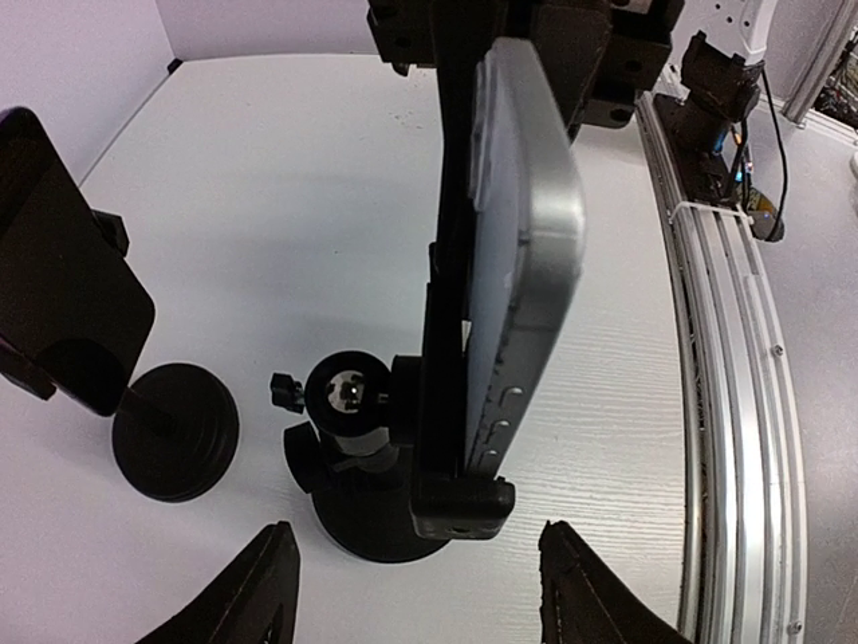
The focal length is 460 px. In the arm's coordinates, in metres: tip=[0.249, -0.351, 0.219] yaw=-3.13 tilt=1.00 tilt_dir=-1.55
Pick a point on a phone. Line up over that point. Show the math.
Phone: pixel (75, 309)
Spot straight below the gripper: (418, 563)
Offset right in the image ~ -0.148 m
Offset up in the image ~ 0.082 m
Image right, in the arm's axes = (cos(yaw), sin(yaw)) = (cos(-3.13), sin(-3.13)) = (-1.000, -0.012)
Image up, in the arm's axes = (-sin(yaw), cos(yaw)) = (0.012, -1.000)
Move = offset right * image right + offset up * image up = -0.148 * (-1.000, -0.012) + 0.082 * (0.012, -1.000) = (0.149, -0.080) m
New position = tip + move = (0.249, -0.351) + (0.149, -0.080) = (0.398, -0.431) m
Length of the move = sqrt(0.149**2 + (-0.080)**2) = 0.169 m
Lined up already (within 0.02 m)? 0.169 >= 0.02, so no
